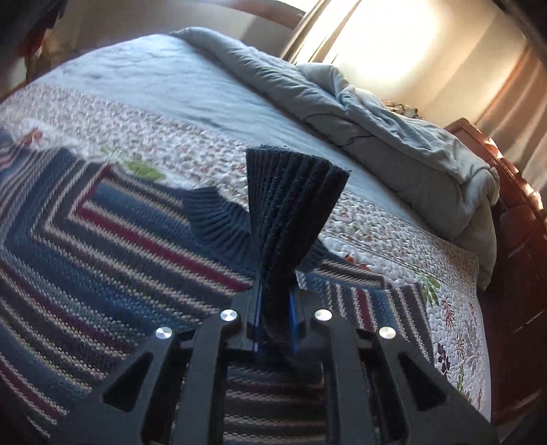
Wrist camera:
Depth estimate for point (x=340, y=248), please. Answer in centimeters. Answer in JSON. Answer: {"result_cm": 30.4}
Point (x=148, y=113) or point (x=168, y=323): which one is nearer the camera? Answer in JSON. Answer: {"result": "point (x=168, y=323)"}
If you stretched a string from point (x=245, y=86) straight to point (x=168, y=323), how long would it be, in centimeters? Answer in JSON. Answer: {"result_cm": 75.0}
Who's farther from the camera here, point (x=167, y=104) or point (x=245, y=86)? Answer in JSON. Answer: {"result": "point (x=245, y=86)"}
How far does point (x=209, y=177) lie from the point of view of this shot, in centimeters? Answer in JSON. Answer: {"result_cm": 28.0}
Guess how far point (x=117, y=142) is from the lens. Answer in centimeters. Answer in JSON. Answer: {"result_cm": 23.8}
